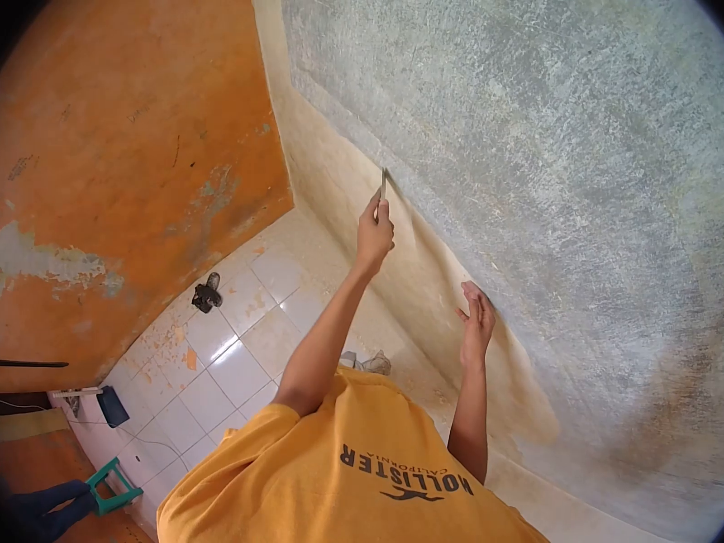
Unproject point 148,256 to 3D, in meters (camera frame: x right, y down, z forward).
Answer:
(-0.973, -0.076, 0.992)

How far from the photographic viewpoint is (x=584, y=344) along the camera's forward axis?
31.7 cm

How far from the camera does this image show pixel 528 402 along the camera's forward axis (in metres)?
0.626

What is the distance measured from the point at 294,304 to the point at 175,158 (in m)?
1.031

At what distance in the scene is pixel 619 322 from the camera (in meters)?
0.236

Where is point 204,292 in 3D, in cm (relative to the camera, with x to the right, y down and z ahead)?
(-96.3, 12.1, 150.1)

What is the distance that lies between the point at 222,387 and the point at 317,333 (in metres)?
1.373

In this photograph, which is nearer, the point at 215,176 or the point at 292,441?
the point at 292,441

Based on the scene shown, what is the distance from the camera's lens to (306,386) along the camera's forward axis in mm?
391

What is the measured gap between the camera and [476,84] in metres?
0.242

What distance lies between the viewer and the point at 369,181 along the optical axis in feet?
2.114

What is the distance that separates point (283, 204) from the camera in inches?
60.10

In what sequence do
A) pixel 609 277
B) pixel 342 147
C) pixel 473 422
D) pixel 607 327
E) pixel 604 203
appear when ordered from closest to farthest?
1. pixel 604 203
2. pixel 609 277
3. pixel 607 327
4. pixel 473 422
5. pixel 342 147

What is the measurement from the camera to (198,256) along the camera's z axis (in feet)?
4.489

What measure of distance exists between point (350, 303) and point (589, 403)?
0.508 metres

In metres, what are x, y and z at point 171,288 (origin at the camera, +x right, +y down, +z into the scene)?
(-1.144, 0.092, 1.385)

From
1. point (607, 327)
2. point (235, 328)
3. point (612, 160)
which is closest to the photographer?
point (612, 160)

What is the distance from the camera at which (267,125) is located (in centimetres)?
92.6

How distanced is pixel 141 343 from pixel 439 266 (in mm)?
1933

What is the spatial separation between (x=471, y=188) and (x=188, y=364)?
1767 mm

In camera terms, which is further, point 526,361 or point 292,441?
point 526,361

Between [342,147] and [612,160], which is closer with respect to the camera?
[612,160]

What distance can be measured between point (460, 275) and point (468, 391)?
0.241m
